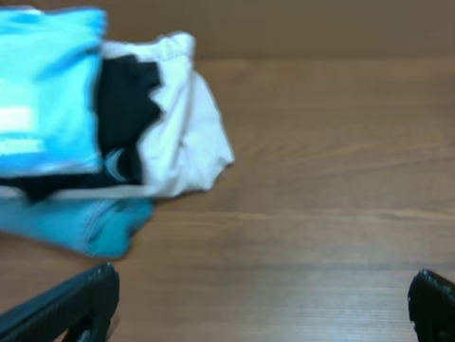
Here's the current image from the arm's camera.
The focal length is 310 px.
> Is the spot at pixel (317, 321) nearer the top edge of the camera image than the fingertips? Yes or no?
no
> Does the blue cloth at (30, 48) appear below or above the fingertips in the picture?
above
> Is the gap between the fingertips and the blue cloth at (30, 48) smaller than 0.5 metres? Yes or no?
yes
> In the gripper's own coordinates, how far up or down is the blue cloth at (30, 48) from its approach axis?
0.046 metres up
